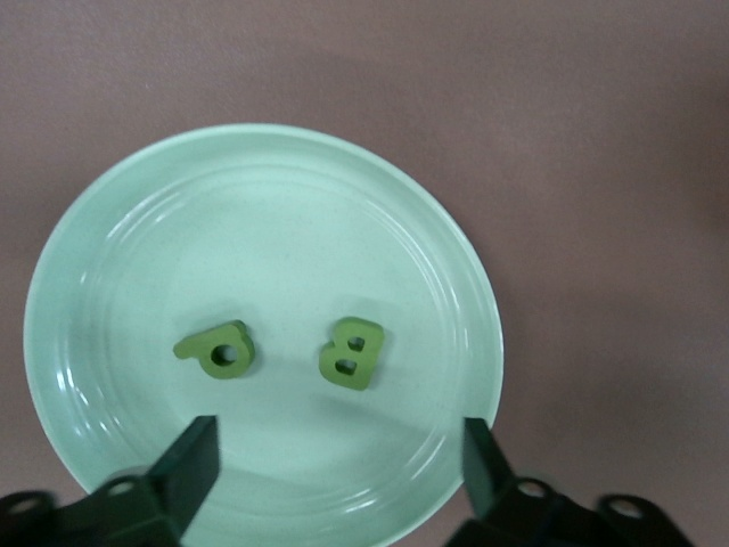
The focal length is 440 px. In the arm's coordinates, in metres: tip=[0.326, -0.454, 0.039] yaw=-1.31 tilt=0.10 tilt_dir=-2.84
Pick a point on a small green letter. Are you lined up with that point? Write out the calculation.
Small green letter: pixel (347, 359)
Where the gripper would land: (345, 393)
Error right in the picture ~ 0.003 m
Error up in the picture ~ 0.021 m
Picture right, in the arm's axes = (cos(yaw), sin(yaw)) = (cos(-1.31), sin(-1.31)) = (0.258, -0.966)
Picture up, in the arm's axes = (-sin(yaw), cos(yaw)) = (0.966, 0.258)
Move = error right * picture right + error up * picture up = 0.003 * (0.258, -0.966) + 0.021 * (0.966, 0.258) = (0.021, 0.003) m
Goal = tip + move = (0.326, -0.454) + (0.021, 0.003) = (0.347, -0.451) m
Distance to move = sqrt(0.021**2 + 0.003**2) = 0.021 m
Lined up (within 0.02 m)? 0.021 >= 0.02, so no
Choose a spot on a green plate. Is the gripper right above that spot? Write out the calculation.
Green plate: pixel (279, 233)
Where the gripper would land: (345, 393)
Error right in the picture ~ -0.026 m
Error up in the picture ~ 0.076 m
Picture right, in the arm's axes = (cos(yaw), sin(yaw)) = (cos(-1.31), sin(-1.31)) = (0.258, -0.966)
Picture up, in the arm's axes = (-sin(yaw), cos(yaw)) = (0.966, 0.258)
Move = error right * picture right + error up * picture up = -0.026 * (0.258, -0.966) + 0.076 * (0.966, 0.258) = (0.067, 0.045) m
Goal = tip + move = (0.326, -0.454) + (0.067, 0.045) = (0.393, -0.409) m
Distance to move = sqrt(0.067**2 + 0.045**2) = 0.081 m
Lined up (within 0.02 m)? 0.081 >= 0.02, so no
